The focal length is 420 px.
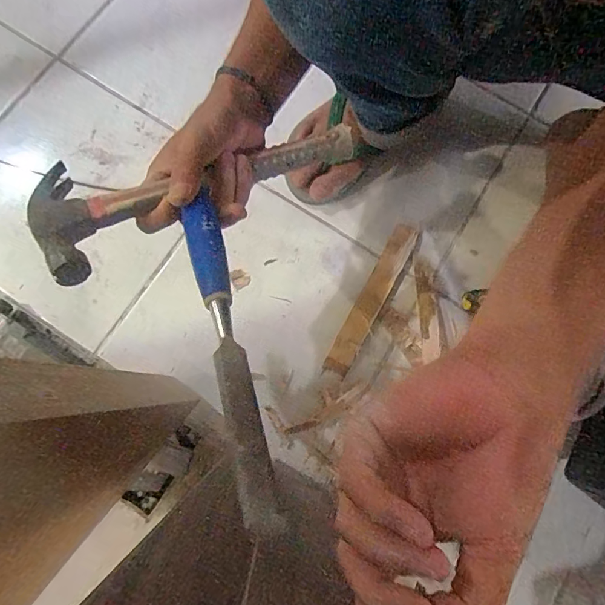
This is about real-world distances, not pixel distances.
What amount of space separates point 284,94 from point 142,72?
11.19 inches

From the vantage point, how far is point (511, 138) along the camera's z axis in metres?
0.590

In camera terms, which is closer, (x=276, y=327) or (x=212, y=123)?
(x=212, y=123)

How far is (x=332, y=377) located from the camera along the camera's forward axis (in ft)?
1.677

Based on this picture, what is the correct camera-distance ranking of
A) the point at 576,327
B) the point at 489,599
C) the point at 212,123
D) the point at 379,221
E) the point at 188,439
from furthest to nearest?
the point at 379,221 > the point at 188,439 > the point at 212,123 > the point at 576,327 > the point at 489,599

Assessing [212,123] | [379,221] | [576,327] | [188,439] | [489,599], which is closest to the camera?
[489,599]

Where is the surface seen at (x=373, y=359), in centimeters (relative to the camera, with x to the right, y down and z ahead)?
(8.8, 7.1, 52.2)

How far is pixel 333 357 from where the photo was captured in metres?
0.514

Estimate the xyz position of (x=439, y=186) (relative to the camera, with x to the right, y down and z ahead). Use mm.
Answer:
(184, -155, 566)

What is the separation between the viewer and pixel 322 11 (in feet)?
1.448

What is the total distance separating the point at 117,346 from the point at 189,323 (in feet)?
0.297

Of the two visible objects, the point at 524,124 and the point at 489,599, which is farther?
the point at 524,124

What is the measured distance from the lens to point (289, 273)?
0.546 meters

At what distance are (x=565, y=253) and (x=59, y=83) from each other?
24.97 inches

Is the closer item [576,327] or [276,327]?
[576,327]

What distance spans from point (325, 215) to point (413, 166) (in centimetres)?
13.5

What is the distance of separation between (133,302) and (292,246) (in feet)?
0.700

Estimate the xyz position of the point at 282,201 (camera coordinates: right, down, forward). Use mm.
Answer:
(-26, -132, 555)

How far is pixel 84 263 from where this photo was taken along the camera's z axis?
0.951 ft

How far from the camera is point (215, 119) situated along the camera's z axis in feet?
1.074

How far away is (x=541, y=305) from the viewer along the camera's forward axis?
20.1 cm

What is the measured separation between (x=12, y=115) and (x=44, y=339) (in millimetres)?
291

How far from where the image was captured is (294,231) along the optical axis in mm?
555
